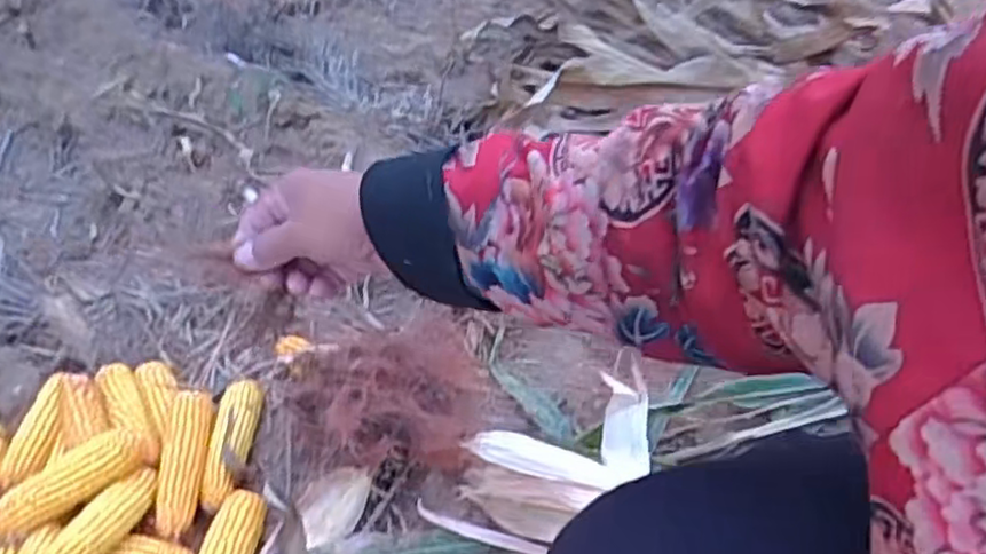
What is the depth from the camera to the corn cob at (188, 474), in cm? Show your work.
Edge pixels: (194, 390), (167, 539)
Physical size across the view ≈ 18.4 cm
Size in pixels = √((194 − 167)² + (539 − 390)²) = 151 px
Focal length ≈ 800 px
Distance from the camera = focal length × physical size / size in pixels = 800 × 18.4 / 151 = 97.5 cm
